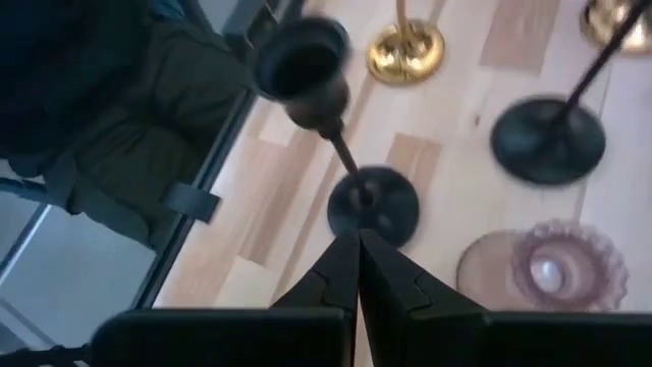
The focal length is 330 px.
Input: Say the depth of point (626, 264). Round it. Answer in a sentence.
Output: The camera sees point (626, 264) at a depth of 0.20 m.
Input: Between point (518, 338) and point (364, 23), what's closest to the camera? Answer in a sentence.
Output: Checking point (518, 338) against point (364, 23), the one with less depth is point (518, 338).
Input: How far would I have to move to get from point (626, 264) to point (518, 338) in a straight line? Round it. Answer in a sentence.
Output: From point (626, 264) to point (518, 338) it is 0.23 m.
